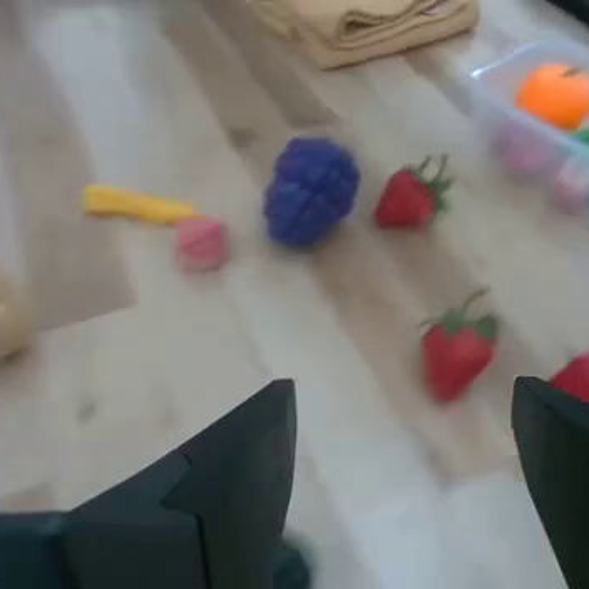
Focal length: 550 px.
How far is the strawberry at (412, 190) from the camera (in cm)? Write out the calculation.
Physical size ≈ 3.5 cm
Opposite edges: (384, 190), (444, 190)
Size in pixels = 444 - 384 = 60 px
Distance = focal length · physical size / size in pixels = 550 · 3.5 / 60 = 32.1 cm
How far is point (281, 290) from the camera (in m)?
0.287
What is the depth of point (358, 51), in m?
0.439
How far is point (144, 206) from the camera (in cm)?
30.6
